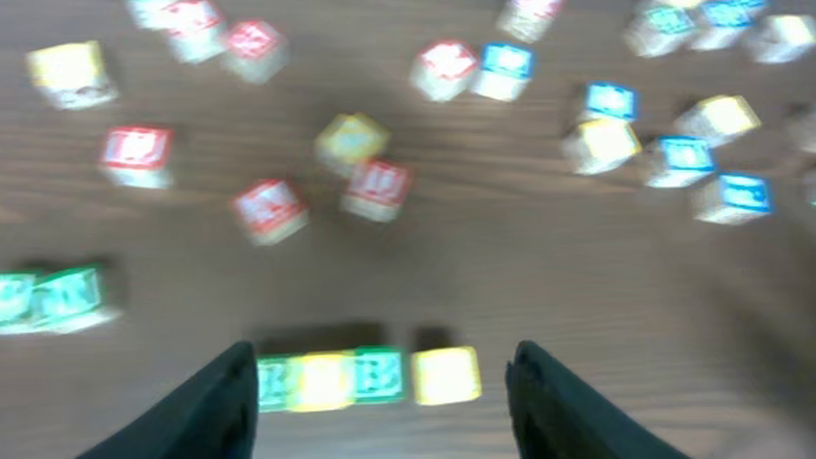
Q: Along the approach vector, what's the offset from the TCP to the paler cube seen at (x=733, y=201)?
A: about 238 mm
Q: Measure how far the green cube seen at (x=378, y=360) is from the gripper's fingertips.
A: about 183 mm
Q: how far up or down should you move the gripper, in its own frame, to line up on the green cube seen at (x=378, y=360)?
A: 128 mm down
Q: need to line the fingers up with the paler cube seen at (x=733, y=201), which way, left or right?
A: right
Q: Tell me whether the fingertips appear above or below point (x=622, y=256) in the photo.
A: below
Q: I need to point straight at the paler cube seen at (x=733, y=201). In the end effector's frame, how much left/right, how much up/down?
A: 267 mm right / 74 mm down
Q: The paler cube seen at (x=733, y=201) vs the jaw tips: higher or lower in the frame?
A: higher
